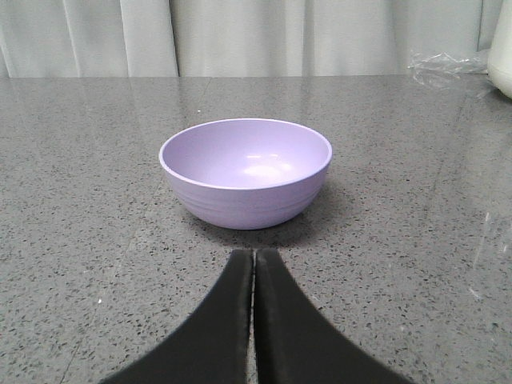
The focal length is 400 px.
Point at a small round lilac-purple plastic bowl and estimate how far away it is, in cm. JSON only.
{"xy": [246, 172], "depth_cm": 36.6}
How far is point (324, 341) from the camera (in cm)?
7.2
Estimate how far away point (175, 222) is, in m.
0.327
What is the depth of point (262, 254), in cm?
11.3
